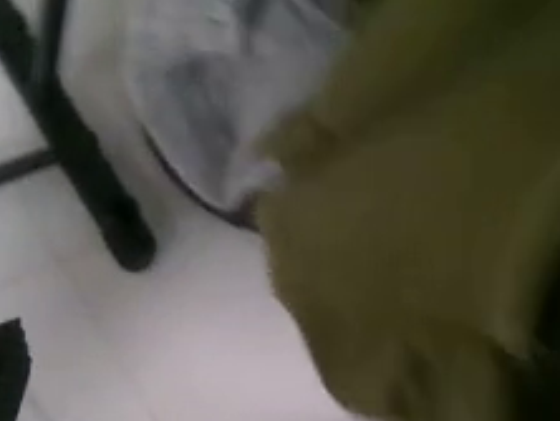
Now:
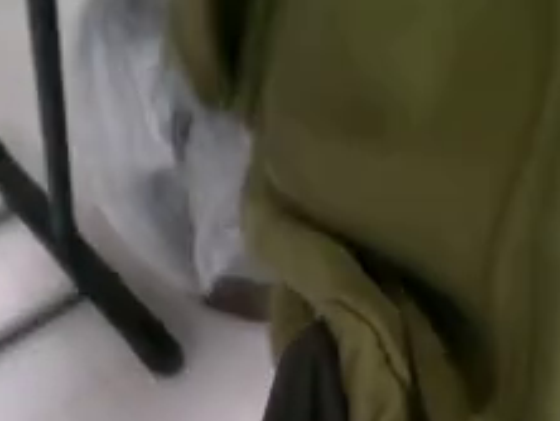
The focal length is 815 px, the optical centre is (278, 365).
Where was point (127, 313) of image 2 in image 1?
[98, 185]
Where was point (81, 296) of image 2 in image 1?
[51, 156]
